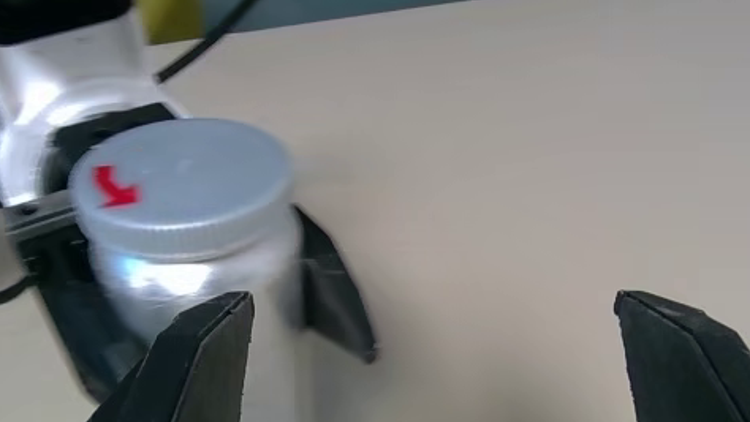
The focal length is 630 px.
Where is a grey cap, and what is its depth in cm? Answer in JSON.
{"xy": [211, 168], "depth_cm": 16.1}
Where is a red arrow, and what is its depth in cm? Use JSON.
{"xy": [108, 190], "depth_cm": 15.3}
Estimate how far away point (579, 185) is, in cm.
43.5
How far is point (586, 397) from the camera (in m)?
0.30
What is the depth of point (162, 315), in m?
0.16
